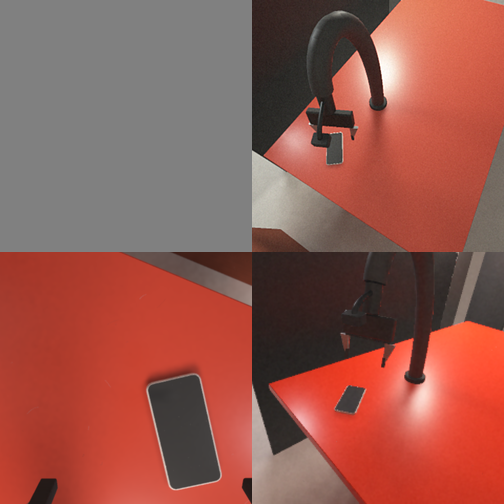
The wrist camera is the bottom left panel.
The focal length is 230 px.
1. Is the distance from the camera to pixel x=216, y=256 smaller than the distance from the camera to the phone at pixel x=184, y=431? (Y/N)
N
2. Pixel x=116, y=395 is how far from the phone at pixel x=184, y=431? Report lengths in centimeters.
10.3 centimeters
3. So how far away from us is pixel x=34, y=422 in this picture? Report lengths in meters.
0.325 meters
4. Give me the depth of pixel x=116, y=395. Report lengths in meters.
0.316 meters
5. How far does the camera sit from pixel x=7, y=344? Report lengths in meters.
0.317 meters
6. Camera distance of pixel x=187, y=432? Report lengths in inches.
12.1 inches
